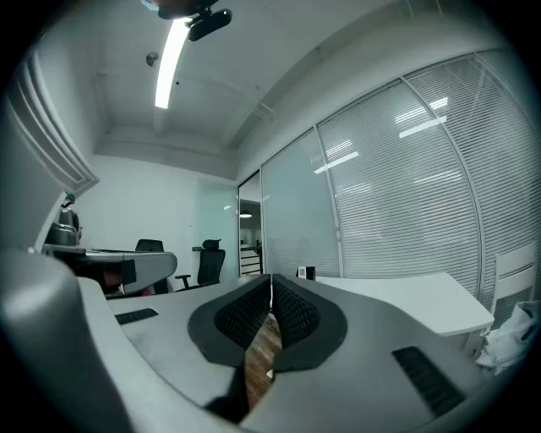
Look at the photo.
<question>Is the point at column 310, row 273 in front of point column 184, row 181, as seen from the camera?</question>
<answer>yes</answer>
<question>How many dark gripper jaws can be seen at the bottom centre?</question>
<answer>There are two dark jaws.</answer>
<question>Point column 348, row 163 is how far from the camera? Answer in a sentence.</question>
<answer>Relative to the camera, point column 348, row 163 sits at a depth of 96cm.</answer>
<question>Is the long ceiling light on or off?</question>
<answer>The ceiling light is on.</answer>
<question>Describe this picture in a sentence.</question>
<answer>A wide fisheye view over a gripper's dark jaws shows an office with desks, black chairs, white walls and a glass partition with blinds.</answer>
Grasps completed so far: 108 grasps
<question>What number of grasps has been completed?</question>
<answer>108 grasps</answer>
